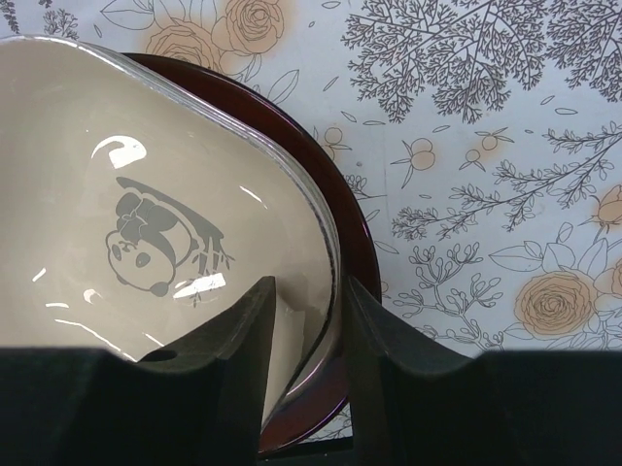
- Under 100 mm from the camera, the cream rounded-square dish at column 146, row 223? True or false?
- false
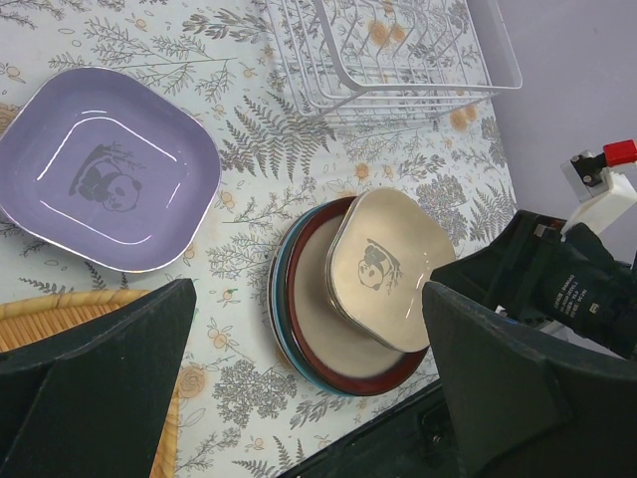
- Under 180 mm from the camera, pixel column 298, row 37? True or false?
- false
